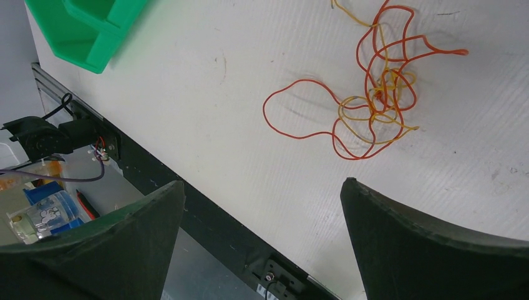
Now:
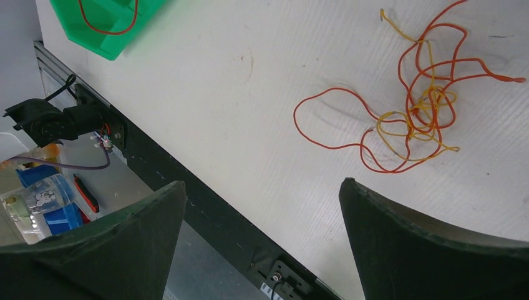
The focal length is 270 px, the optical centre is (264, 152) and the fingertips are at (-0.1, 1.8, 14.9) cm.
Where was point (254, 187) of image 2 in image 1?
[239, 187]
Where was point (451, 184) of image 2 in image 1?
[422, 166]
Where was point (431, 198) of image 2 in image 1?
[405, 182]
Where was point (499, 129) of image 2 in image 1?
[460, 106]
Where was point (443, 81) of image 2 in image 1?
[400, 63]
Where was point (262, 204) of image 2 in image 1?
[249, 203]
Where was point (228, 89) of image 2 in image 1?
[206, 92]
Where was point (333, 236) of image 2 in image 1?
[318, 230]
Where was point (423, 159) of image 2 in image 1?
[389, 141]
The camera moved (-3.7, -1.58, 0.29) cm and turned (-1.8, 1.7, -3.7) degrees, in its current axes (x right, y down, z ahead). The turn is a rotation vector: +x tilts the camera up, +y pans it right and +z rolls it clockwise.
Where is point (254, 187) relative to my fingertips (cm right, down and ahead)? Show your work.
Same point in image 1: (239, 187)
Lens distortion: small
With the camera's turn undone = (239, 187) rotated by (1.8, -1.7, 3.7) degrees = (229, 177)
Parallax in x = 229 - 254 = -25 px
Pixels from centre = 229 - 264 = -35 px
Depth = (focal length * move right - pixels from centre * move ahead) / parallax = (270 * (-3.7) - (-35) * 0.29) / (-25) = (-999 - (-10.15)) / (-25) = -988.85 / (-25) = 39.6 cm
Right of the camera = (x - centre x) * depth / focal length = (254 - 264) * 39.6 / 270 = -1.5 cm
Down from the camera = (y - centre y) * depth / focal length = (187 - 152) * 39.6 / 270 = 5.1 cm
Offset = (right, down, depth) - fingertips = (-1.5, 5.1, 39.6) - (-0.1, 1.8, 14.9) = (-1.4, 3.3, 24.7) cm
Between the fingers? no
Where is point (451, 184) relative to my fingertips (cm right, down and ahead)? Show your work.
Same point in image 1: (422, 166)
Lens distortion: small
With the camera's turn undone = (422, 166) rotated by (1.8, -1.7, 3.7) degrees = (410, 167)
Parallax in x = 410 - 451 = -41 px
Pixels from centre = 410 - 264 = 146 px
Depth = (focal length * move right - pixels from centre * move ahead) / parallax = (270 * (-3.7) - 146 * 0.29) / (-41) = (-999 - 42.34) / (-41) = -1041.34 / (-41) = 25.4 cm
Right of the camera = (x - centre x) * depth / focal length = (451 - 264) * 25.4 / 270 = 17.6 cm
Down from the camera = (y - centre y) * depth / focal length = (184 - 152) * 25.4 / 270 = 3.0 cm
Offset = (right, down, depth) - fingertips = (17.6, 3.0, 25.4) - (-0.1, 1.8, 14.9) = (17.7, 1.2, 10.5) cm
Between the fingers? no
